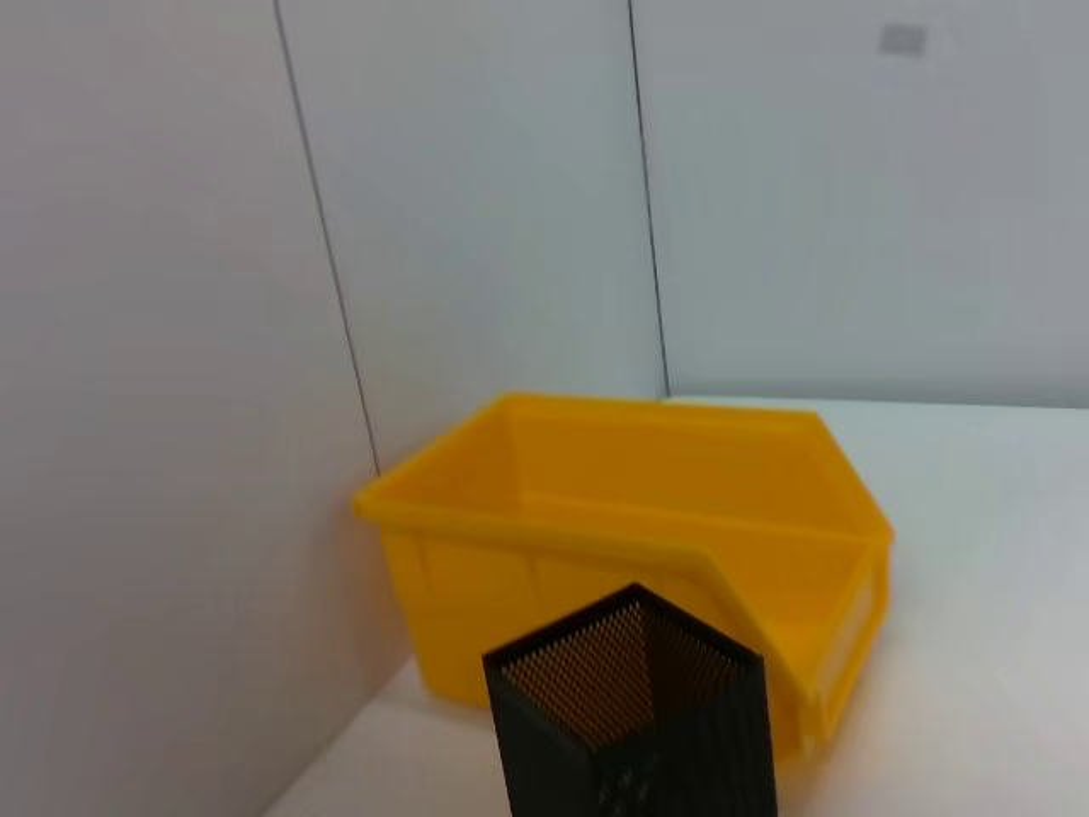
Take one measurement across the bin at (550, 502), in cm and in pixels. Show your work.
Real size ≈ 23.9 cm
Edges: (388, 559), (887, 591)
Size in the image = √((887 - 388)² + (591 - 559)²) = 500 px
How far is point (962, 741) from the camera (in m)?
0.458
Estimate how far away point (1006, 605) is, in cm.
54.6
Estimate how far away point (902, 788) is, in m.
0.437
